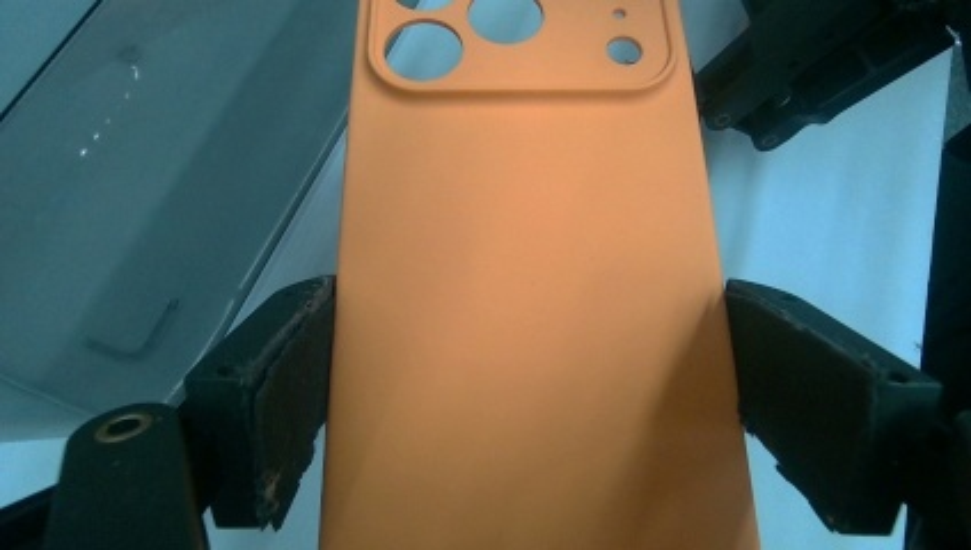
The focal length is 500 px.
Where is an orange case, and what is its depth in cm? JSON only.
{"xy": [534, 429], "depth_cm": 8.0}
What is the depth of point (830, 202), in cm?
19.4
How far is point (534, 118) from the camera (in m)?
0.09
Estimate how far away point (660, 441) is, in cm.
8.0
